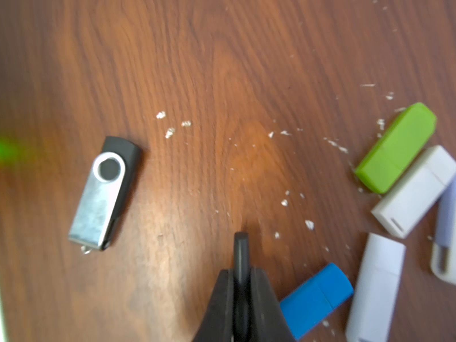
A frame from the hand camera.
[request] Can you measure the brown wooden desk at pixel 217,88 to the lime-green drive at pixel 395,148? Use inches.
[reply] 4.3 inches
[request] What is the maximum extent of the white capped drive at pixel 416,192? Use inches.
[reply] 2.3 inches
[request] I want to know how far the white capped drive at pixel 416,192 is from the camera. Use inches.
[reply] 4.3 inches
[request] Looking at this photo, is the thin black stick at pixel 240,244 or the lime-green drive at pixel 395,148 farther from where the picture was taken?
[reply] the lime-green drive
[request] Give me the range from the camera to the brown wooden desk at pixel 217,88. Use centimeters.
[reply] 11.7 centimeters
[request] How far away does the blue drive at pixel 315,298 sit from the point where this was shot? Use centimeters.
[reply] 9.8 centimeters
